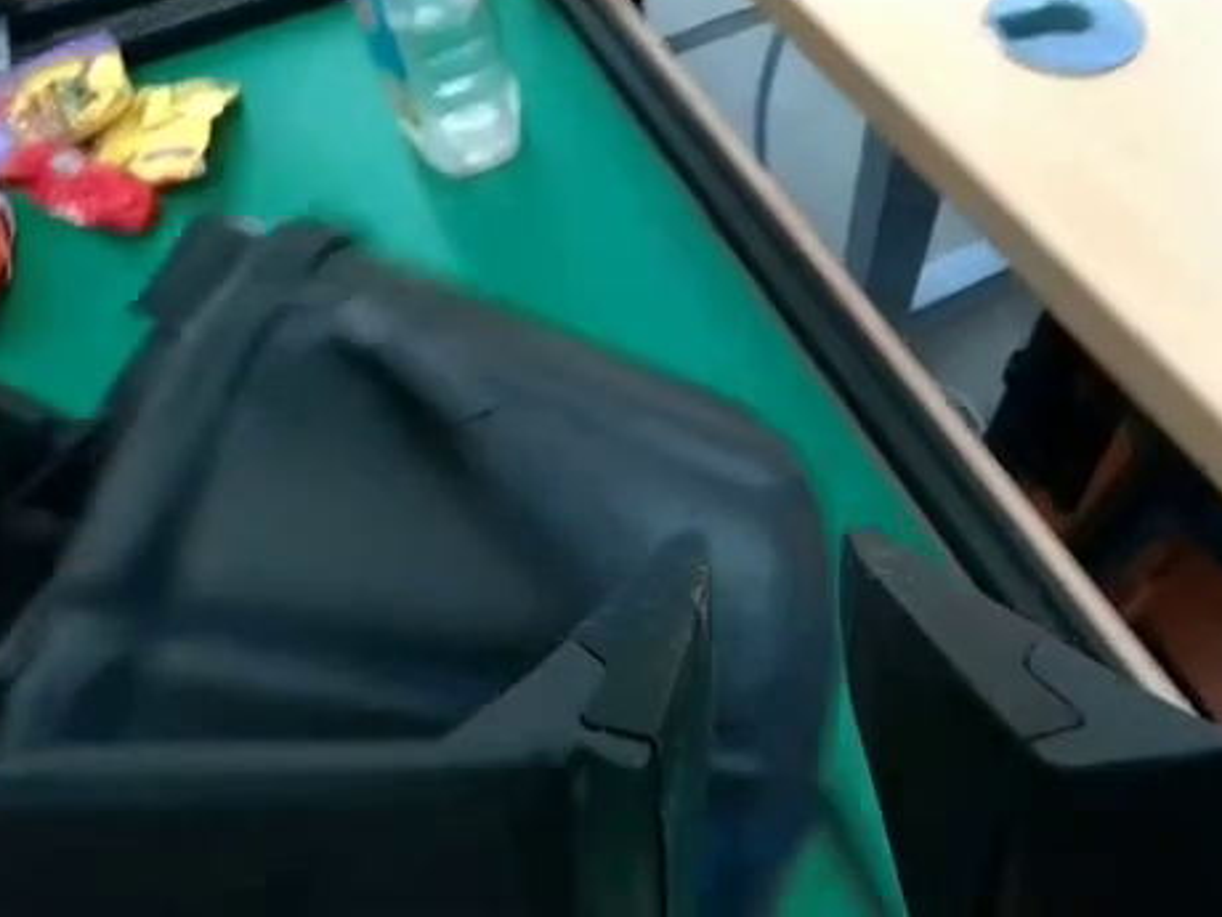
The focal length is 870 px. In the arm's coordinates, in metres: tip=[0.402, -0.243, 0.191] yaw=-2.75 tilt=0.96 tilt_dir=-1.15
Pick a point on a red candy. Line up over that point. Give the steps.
Red candy: at (86, 190)
Spot straight below the gripper: (753, 830)
Error right in the image ≈ -0.304 m
Error up in the image ≈ 0.277 m
Image right, in the arm's axes = (cos(yaw), sin(yaw)) = (cos(-2.75), sin(-2.75)) = (-0.924, -0.382)
Image up, in the arm's axes = (-sin(yaw), cos(yaw)) = (0.382, -0.924)
Move = error right × image right + error up × image up = -0.304 × (-0.924, -0.382) + 0.277 × (0.382, -0.924) = (0.387, -0.140) m
New position = tip + move = (0.402, -0.243) + (0.387, -0.140) = (0.789, -0.383) m
Length of the move = √(0.387² + (-0.140)²) = 0.412 m
Lined up before the move (within 0.02 m)? 0.412 ≥ 0.02, so no
